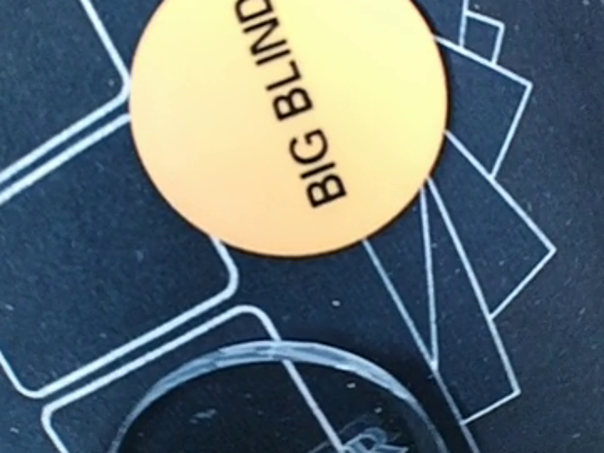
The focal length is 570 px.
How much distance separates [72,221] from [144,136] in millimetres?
19

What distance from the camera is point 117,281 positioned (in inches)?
3.49

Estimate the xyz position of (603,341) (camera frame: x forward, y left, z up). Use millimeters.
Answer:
(95, -56, -22)

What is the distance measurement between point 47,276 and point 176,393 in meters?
0.029

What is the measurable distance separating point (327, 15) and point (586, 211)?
56 mm

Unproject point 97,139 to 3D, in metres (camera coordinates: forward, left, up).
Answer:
(0.086, 0.033, 0.014)

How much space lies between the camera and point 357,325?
0.092 m

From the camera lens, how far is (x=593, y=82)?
9.0 centimetres

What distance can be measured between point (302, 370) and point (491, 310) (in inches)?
1.32

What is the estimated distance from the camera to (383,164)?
8.6cm

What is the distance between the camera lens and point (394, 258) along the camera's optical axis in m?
0.091

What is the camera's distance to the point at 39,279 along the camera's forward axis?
8.8cm

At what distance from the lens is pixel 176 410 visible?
91 millimetres

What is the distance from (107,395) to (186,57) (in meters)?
0.058

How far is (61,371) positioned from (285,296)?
0.041 m

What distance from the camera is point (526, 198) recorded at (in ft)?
0.299

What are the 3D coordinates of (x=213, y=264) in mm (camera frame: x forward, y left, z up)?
(89, 14, -6)

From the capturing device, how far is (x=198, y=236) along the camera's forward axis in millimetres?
89
